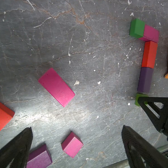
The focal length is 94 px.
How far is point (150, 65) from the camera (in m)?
0.24
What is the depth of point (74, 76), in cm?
17.6
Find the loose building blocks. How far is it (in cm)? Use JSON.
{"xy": [57, 87], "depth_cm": 15.1}
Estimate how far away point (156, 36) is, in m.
0.23
